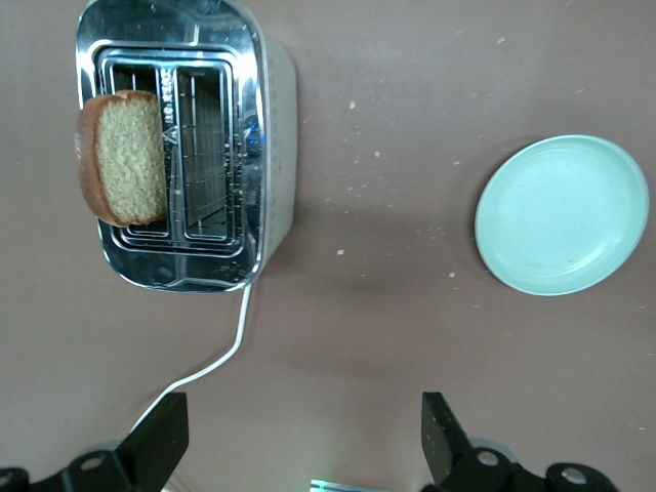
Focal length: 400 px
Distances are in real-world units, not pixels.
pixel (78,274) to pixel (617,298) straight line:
747 millimetres
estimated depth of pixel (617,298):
527 millimetres
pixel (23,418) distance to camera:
651 millimetres
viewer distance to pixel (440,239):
517 millimetres
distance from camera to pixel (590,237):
498 millimetres
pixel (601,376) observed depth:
562 millimetres
